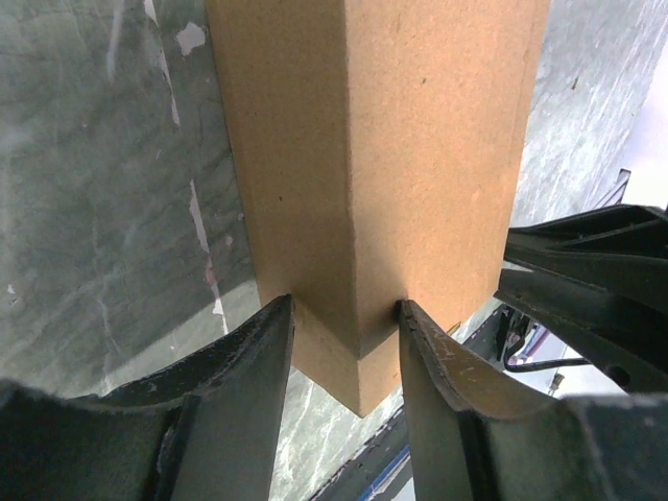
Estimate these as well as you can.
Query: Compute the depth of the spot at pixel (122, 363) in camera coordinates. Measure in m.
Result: Roughly 0.138 m from the viewpoint.
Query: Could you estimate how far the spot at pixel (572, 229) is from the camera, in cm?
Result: It's about 20.7 cm away.
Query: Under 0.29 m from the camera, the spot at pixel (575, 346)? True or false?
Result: True.
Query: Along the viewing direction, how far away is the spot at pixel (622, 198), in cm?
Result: It's 66.2 cm away.
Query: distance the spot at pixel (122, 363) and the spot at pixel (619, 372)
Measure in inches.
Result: ~7.2 in
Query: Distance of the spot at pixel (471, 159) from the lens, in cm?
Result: About 14.0 cm from the camera.
